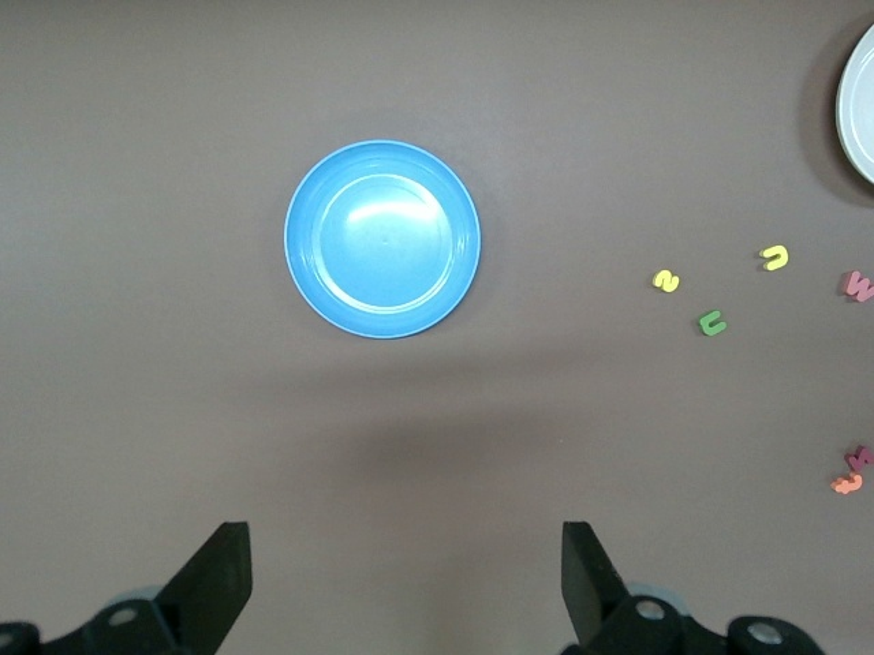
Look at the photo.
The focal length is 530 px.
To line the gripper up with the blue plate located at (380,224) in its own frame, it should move 54 mm to the left and 141 mm up.
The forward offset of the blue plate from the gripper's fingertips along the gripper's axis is 398 mm.
